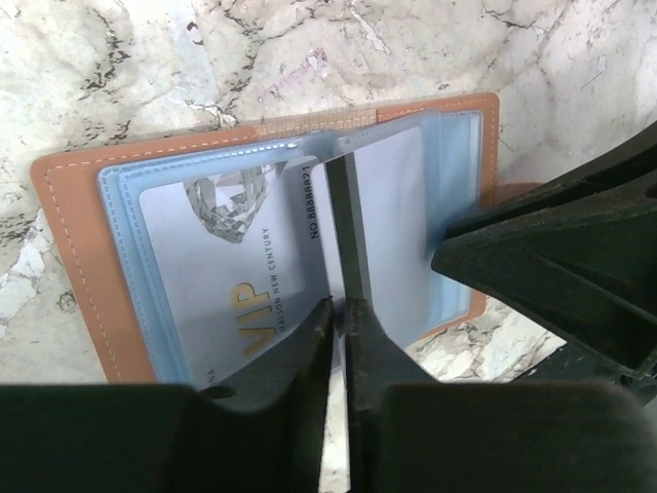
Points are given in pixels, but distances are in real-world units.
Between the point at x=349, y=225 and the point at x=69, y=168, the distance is 7.9 centimeters.
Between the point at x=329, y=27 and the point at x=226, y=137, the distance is 4.8 centimeters.
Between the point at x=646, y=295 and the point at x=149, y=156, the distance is 15.5 centimeters.
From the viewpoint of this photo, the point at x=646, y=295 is 13.3 centimeters away.
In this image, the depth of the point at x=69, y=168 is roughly 12.0 centimeters.
